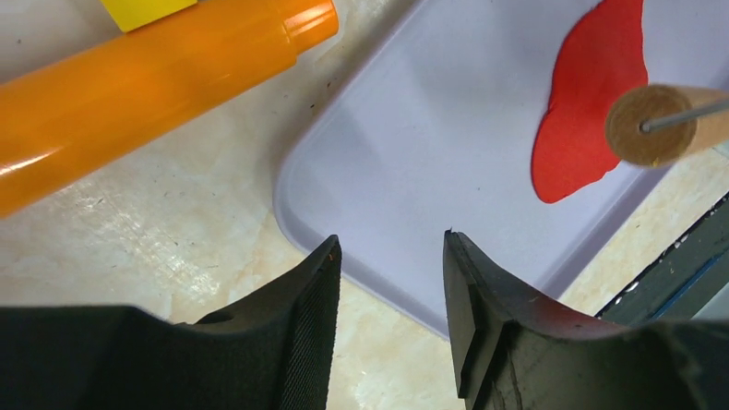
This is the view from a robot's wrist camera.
Operator: Starting at the wooden roller in the picture, which direction, right or left, leads horizontally to the orange cylinder at (107, 99)?
1) left
2) right
Robot: 1) left
Operator: Which side of the orange cylinder at (107, 99), left or right as the camera sees it, would you poke so that it slides closer to the wooden roller?
1) left
2) right
Robot: 1) left
